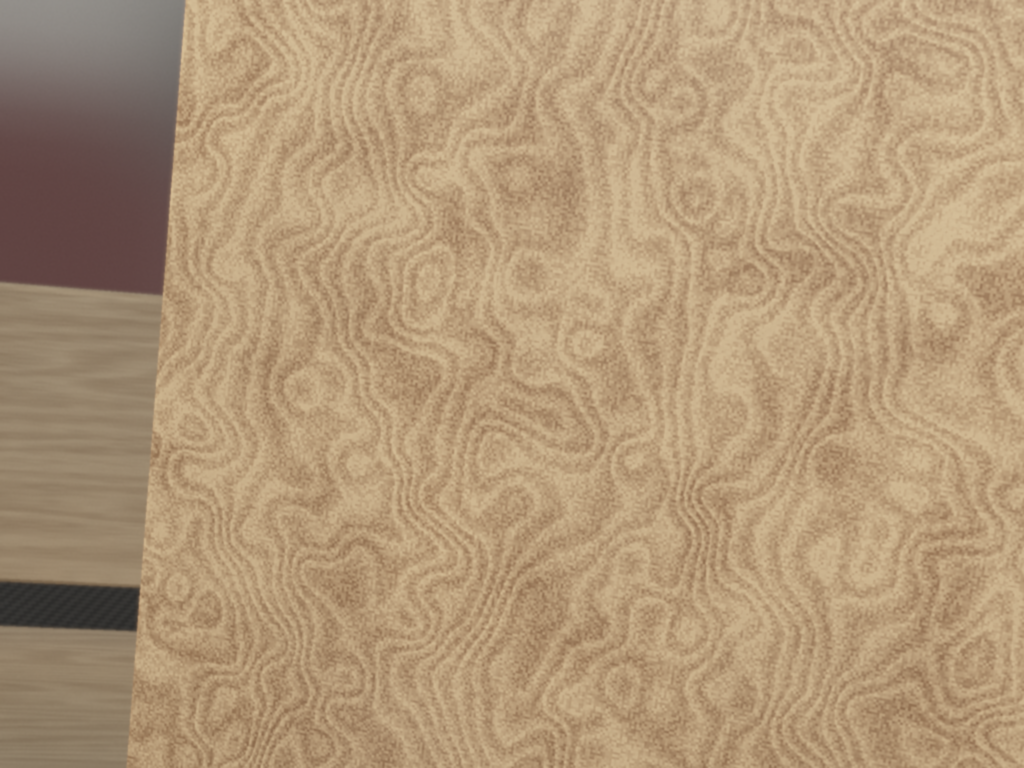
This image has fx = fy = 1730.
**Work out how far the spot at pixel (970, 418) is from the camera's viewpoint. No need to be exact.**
11 inches

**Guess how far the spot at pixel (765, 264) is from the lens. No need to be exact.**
11 inches

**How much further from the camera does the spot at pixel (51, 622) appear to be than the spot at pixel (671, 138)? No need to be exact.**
119 inches

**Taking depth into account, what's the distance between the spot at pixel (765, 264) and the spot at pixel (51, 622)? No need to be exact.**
126 inches

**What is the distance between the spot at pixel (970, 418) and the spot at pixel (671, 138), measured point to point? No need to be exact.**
3 inches

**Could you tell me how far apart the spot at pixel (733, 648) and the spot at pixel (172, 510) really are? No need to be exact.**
4 inches

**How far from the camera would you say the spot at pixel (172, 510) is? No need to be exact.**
13 inches

